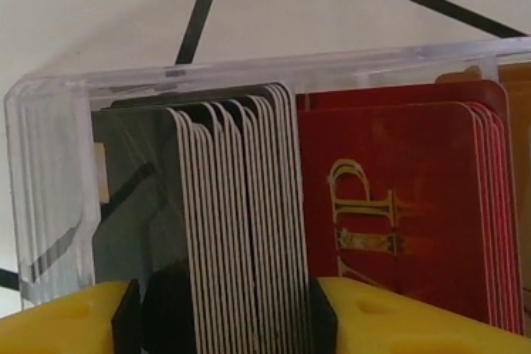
For a straight-on approach to the credit cards at [233, 182], what lateral and vertical repositioning does the gripper need first?
1 mm to the right; 25 mm up

